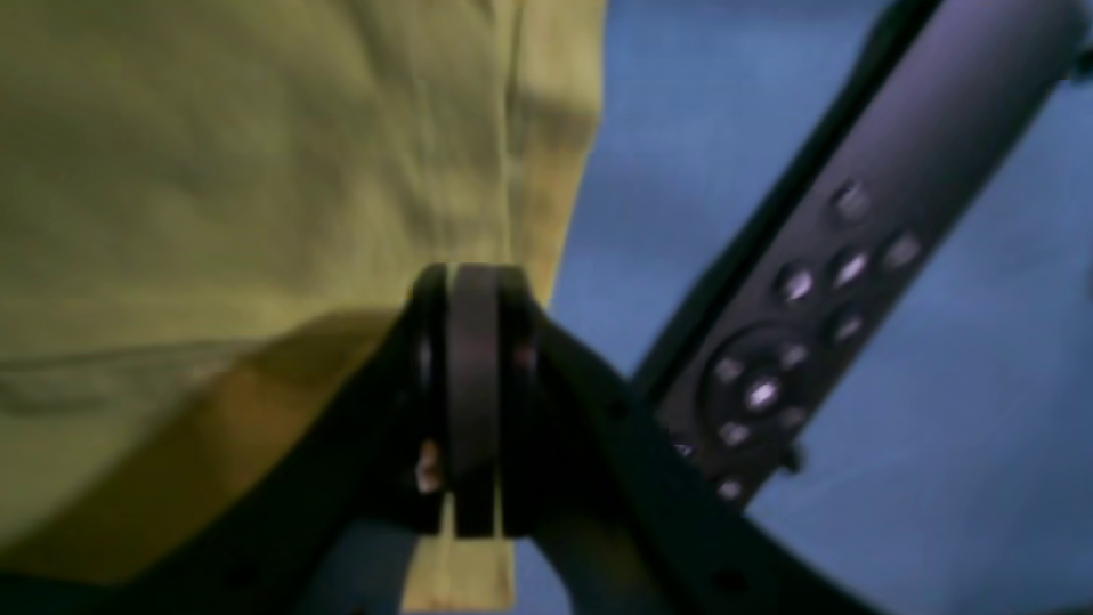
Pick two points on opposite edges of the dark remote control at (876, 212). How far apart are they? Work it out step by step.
Actual size ≈ 3.9 cm
Opposite edges: (798, 158), (932, 251)
Size in the image = √((932 - 798)² + (251 - 158)²) = 163 px
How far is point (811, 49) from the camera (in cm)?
13.6
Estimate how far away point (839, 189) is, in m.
0.138
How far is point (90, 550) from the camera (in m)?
0.130
